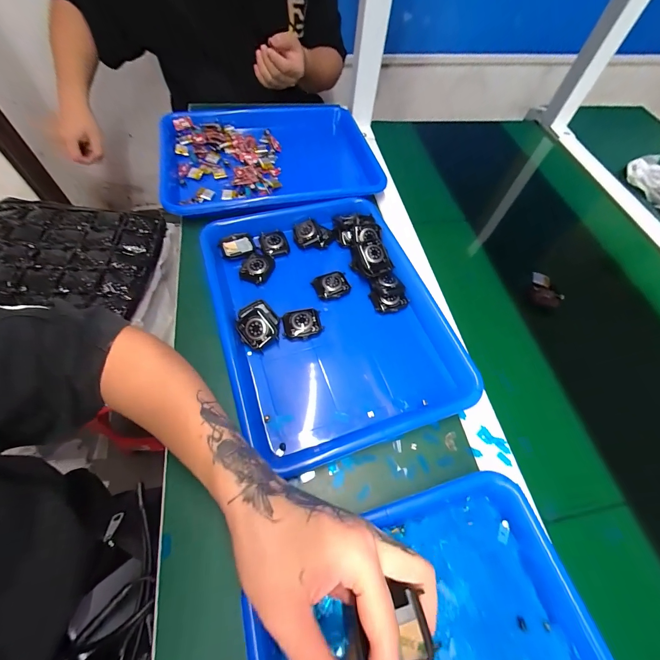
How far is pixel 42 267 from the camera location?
49.8 cm

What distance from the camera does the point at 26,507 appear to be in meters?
0.29

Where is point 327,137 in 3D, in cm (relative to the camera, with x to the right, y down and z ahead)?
(-0.5, -37.2, 61.0)

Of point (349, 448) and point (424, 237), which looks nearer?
point (349, 448)

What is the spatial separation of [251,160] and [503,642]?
2.110ft

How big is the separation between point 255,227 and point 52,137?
0.86m

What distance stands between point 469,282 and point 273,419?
97.1cm

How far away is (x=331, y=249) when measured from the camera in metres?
0.45

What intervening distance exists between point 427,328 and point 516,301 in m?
0.82

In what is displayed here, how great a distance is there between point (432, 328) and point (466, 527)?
0.657 feet

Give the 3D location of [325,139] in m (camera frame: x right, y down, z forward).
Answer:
(-0.009, -0.369, 0.614)

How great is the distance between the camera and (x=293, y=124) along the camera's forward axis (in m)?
0.58

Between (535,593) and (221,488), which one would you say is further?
(535,593)

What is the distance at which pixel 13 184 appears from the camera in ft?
2.76

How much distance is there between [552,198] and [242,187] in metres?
0.77

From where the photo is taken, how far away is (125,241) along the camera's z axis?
1.828ft

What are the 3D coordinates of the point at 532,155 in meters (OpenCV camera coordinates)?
(0.459, -0.396, 0.717)

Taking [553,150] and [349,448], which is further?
[553,150]

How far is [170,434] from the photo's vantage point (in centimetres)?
25.5

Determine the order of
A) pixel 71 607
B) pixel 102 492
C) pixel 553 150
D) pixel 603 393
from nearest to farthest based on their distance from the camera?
pixel 71 607, pixel 102 492, pixel 553 150, pixel 603 393

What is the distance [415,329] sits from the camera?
38.1 centimetres

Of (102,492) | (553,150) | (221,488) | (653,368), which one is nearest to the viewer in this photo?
(221,488)

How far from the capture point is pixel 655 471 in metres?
0.81
